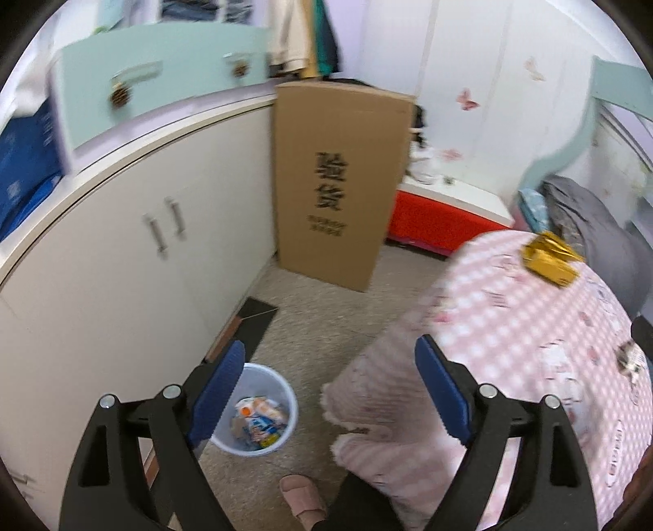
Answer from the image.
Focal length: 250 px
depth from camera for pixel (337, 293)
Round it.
It's 1.14 m away.
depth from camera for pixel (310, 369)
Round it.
It's 0.88 m away.
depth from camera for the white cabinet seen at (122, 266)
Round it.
It's 0.38 m away.
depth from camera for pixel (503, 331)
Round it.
It's 0.20 m away.
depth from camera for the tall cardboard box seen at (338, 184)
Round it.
It's 0.83 m away.
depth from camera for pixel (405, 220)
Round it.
It's 1.25 m away.
